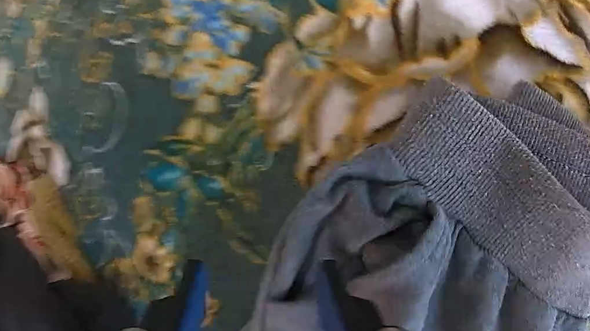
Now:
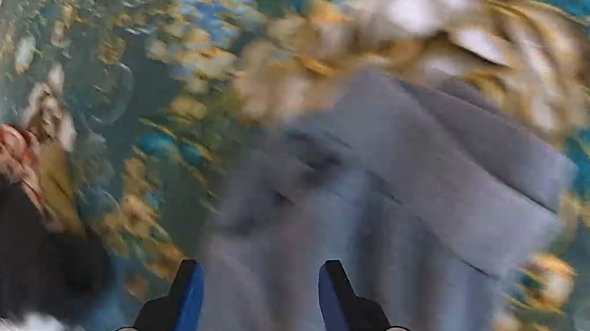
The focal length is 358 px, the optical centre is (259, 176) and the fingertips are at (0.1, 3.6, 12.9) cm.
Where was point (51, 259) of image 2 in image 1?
[61, 310]
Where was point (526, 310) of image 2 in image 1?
out of view
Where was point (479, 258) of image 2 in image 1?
[572, 302]
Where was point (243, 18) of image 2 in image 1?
[253, 17]
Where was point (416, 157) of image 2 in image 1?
[508, 194]
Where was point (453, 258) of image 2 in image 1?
[544, 305]
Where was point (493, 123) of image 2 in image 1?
[587, 150]
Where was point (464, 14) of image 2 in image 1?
[529, 3]
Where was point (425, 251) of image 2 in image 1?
[513, 300]
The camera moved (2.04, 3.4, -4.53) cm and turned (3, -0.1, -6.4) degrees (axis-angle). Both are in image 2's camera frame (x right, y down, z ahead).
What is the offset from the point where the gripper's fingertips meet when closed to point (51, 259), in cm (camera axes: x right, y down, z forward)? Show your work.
In image 1: (61, 310)
Lens distortion: too large to triangulate
Depth by eye ≈ 28.5 cm
Right of the camera ≈ -19.4 cm
Down from the camera ≈ 7.8 cm
From the fingertips = (right, down, depth) − fingertips = (-19.4, 7.8, 28.5) − (0.1, 3.6, 12.9) = (-19.5, 4.2, 15.6) cm
Between the fingers? no
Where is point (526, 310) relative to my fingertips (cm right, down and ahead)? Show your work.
In image 1: out of view, so can't triangulate
Depth by eye ≈ 15.4 cm
Right of the camera ≈ 15.5 cm
Down from the camera ≈ 7.8 cm
From the fingertips = (right, down, depth) − fingertips = (15.5, 7.8, 15.4) − (0.1, 3.6, 12.9) = (15.4, 4.2, 2.5) cm
Between the fingers? no
